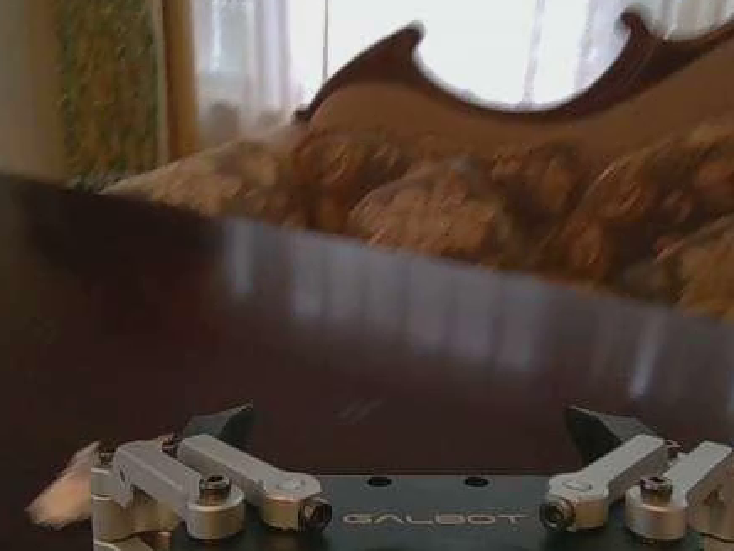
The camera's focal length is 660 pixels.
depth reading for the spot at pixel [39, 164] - 2774 millimetres
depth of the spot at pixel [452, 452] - 345 millimetres
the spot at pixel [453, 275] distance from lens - 542 millimetres
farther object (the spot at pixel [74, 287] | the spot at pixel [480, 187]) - The spot at pixel [480, 187]
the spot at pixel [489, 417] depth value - 373 millimetres
